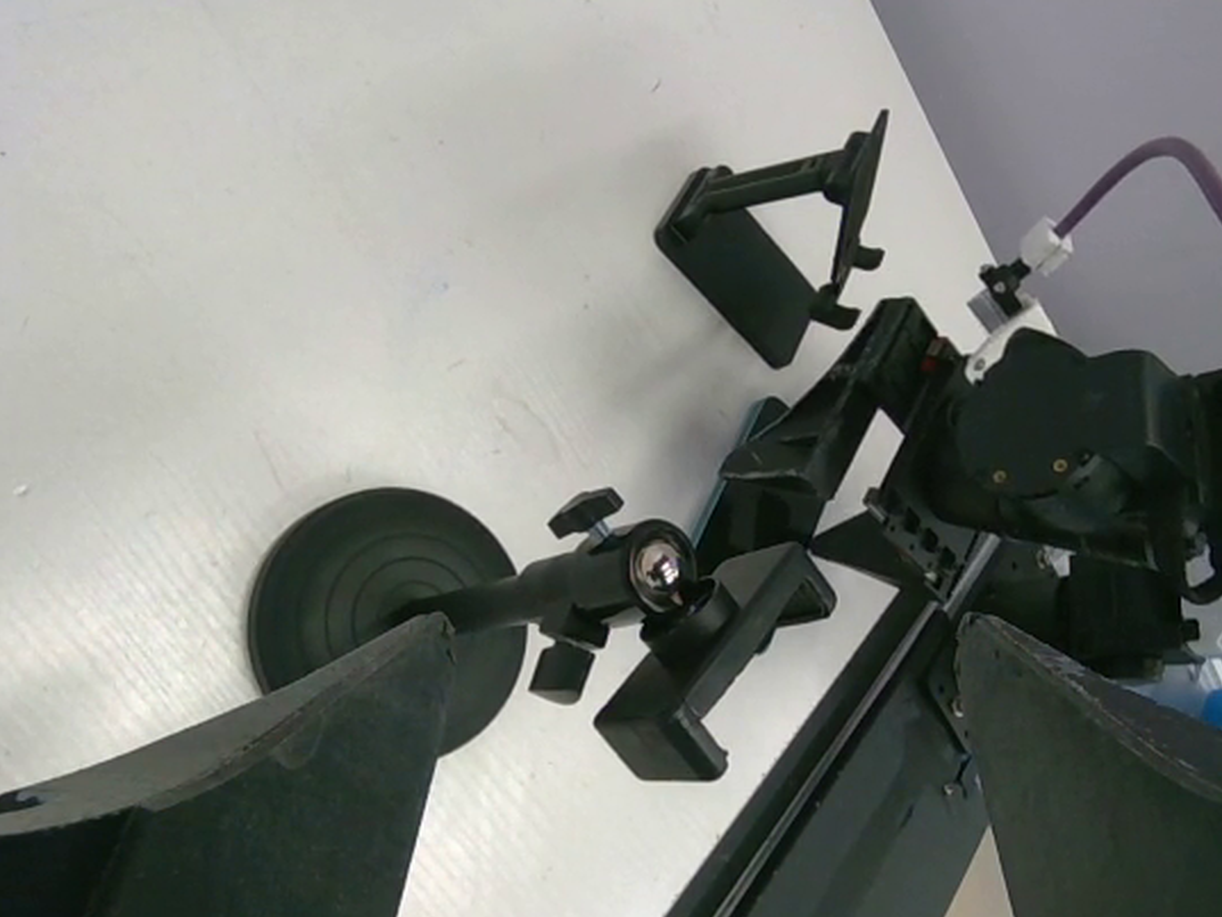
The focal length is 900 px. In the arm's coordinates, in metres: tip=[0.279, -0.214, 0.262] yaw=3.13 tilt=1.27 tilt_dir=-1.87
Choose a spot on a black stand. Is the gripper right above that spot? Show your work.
Black stand: pixel (708, 631)
Where the gripper would land: (256, 709)
Gap right in the image ≈ 0.058 m
Gap up in the image ≈ 0.015 m
Image right, in the arm's axes = (cos(yaw), sin(yaw)) = (cos(3.13), sin(3.13)) = (-1.000, 0.012)
Image up, in the arm's axes = (-sin(yaw), cos(yaw)) = (-0.012, -1.000)
Move = gap right · image right + gap up · image up = 0.058 · (-1.000, 0.012) + 0.015 · (-0.012, -1.000) = (-0.058, -0.014) m
New position = tip + move = (0.279, -0.214) + (-0.058, -0.014) = (0.221, -0.228) m
Distance to move = √((-0.058)² + (-0.014)²) = 0.060 m
Lined up (within 0.02 m)? 0.060 ≥ 0.02, so no
